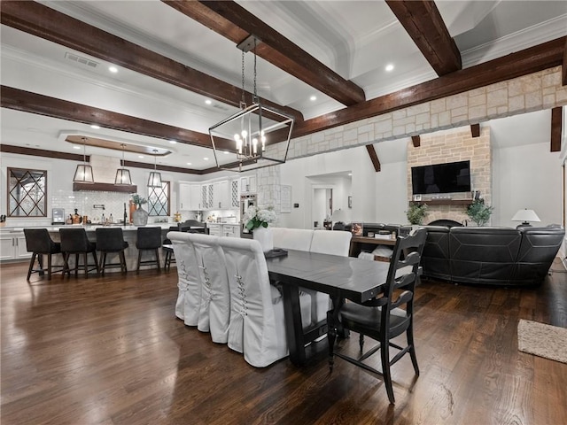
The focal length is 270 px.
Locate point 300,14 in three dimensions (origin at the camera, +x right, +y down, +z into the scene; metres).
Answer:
(0.17, -1.91, 2.63)

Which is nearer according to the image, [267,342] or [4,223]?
[267,342]

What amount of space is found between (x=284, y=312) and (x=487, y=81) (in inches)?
135

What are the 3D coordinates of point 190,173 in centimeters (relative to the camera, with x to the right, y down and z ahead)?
(-355, -146, 1035)

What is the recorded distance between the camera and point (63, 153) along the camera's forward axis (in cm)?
759

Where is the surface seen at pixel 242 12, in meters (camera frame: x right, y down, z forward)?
(-0.35, -1.72, 2.34)

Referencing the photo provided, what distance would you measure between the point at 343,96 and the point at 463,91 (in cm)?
148

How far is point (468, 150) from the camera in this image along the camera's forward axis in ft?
22.5

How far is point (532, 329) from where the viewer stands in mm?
2691

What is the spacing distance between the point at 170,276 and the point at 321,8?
4.79 meters

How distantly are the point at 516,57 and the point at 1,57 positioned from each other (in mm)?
5735

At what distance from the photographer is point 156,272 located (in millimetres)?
5539

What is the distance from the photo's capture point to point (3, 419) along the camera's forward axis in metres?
1.58

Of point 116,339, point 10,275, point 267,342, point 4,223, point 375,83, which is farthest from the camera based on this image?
point 4,223

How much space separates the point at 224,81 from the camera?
12.4 ft

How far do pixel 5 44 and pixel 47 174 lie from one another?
5.74 meters

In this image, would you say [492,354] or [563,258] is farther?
[563,258]

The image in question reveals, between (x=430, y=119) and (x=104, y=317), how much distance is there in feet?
15.6

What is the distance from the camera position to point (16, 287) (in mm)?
4422

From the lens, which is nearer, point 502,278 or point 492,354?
point 492,354

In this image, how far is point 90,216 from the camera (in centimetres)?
817

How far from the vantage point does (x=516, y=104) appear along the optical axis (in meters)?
3.03

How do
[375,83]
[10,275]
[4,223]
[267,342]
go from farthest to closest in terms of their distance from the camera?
[4,223]
[10,275]
[375,83]
[267,342]
